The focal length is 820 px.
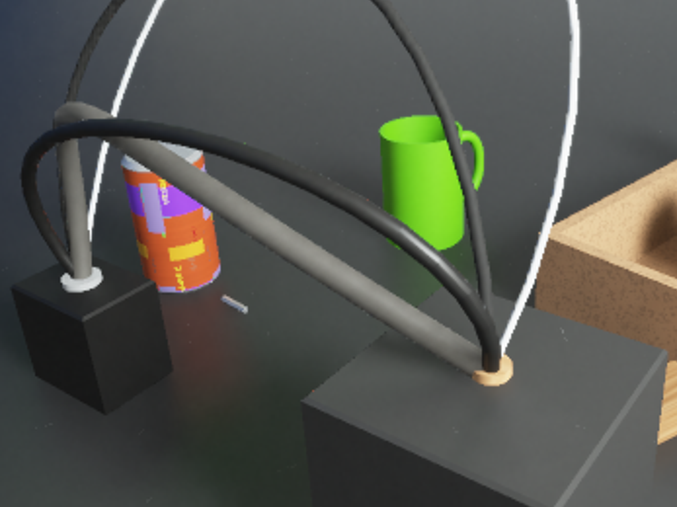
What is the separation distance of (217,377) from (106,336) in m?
0.091

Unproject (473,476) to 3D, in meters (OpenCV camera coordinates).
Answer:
(0.054, 0.088, 0.328)

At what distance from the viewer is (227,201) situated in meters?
0.390

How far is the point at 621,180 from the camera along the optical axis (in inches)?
34.60

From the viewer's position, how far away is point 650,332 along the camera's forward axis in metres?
0.573

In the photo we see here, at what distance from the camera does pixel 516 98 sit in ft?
3.764

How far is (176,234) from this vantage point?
0.706m

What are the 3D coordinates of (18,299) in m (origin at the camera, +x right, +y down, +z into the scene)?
(-0.224, 0.031, 0.608)

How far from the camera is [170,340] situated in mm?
675

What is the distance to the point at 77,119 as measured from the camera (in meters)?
0.452

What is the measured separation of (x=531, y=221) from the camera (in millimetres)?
809
